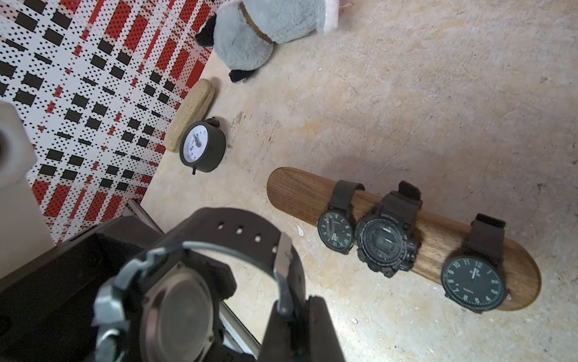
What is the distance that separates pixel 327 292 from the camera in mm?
329

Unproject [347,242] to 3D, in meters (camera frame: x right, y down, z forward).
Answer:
(0.057, 0.055, 0.245)

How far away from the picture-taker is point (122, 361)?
0.081 meters

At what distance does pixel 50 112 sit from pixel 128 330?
1.838 ft

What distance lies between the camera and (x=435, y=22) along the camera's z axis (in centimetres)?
33.1

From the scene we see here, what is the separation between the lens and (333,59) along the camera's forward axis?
40.6cm

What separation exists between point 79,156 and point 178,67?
27.3cm

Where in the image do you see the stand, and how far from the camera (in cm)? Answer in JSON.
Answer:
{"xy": [301, 192], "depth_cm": 28.2}

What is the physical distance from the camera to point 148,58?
55.2 centimetres

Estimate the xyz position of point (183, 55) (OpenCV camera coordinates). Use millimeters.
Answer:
(-248, -277, 604)

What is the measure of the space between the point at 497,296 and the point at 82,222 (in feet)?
2.359

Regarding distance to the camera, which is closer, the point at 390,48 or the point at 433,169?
the point at 433,169

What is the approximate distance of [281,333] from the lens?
0.076m

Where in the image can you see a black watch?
(175, 318)

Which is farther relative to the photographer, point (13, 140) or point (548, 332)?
point (548, 332)

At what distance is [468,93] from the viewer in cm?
29.1

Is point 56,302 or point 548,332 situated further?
point 548,332

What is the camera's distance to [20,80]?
0.425m

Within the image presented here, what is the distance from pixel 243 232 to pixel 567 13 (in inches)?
15.82
